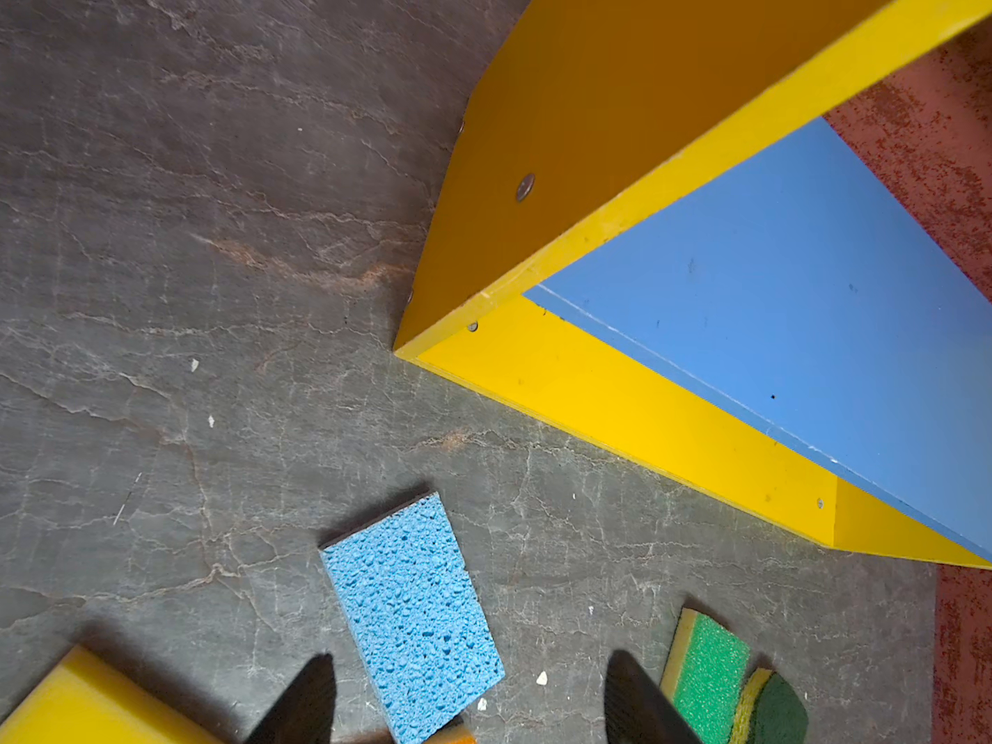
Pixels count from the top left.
Distance of the blue board at (783, 291) relative to the light blue sponge at (393, 566) (centimeters)?
=> 26.3 centimetres
How long is the light blue sponge (centimeters)?
=> 12.1 centimetres
What's the distance from my viewpoint to the blue board at (783, 291) (centimeters)?
=> 25.8 centimetres
